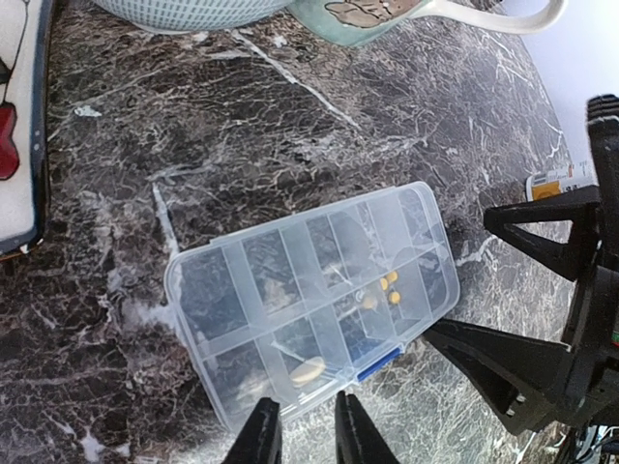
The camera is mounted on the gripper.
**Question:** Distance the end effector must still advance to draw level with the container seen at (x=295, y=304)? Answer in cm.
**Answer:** 4.5

